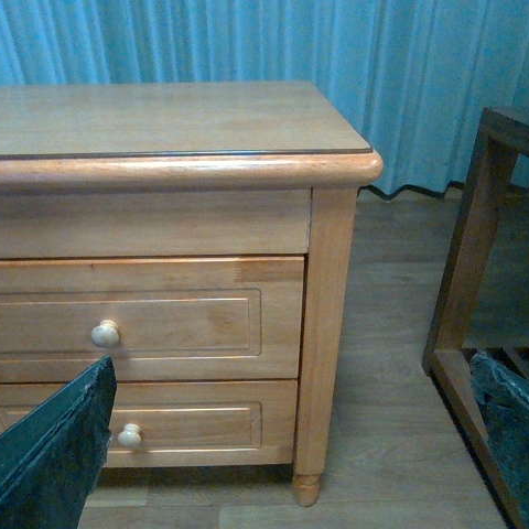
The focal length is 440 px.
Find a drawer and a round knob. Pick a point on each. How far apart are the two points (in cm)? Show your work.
Drawer: at (195, 319), depth ≈ 41.5 cm
Round knob: at (104, 335), depth ≈ 40.6 cm
Offset across the image ≈ 8.5 cm
Depth offset = 41.5 - 40.6 = 0.9 cm
Straight-line distance = √(offset across the image² + depth offset²) = √(8.5² + 0.9²) = 8.5 cm
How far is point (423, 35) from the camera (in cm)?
127.7
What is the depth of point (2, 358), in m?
0.437
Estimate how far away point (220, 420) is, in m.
0.491
